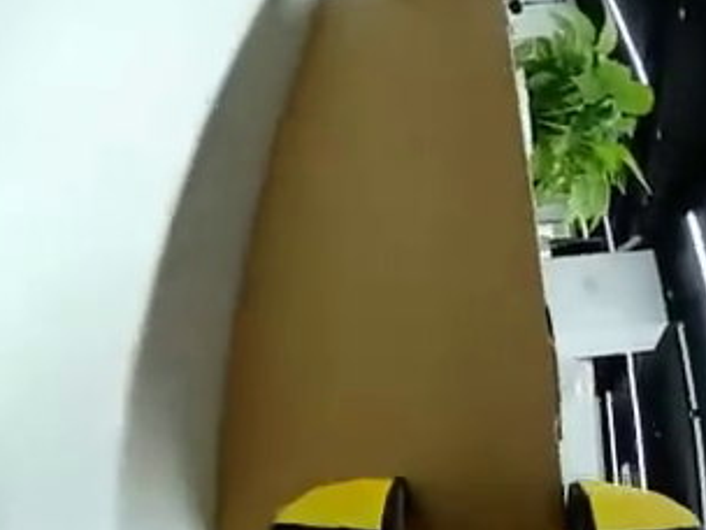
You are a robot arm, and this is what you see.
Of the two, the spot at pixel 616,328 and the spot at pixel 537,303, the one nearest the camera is the spot at pixel 537,303.
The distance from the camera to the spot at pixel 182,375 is 13.4 cm.
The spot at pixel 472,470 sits 11.4 cm from the camera.
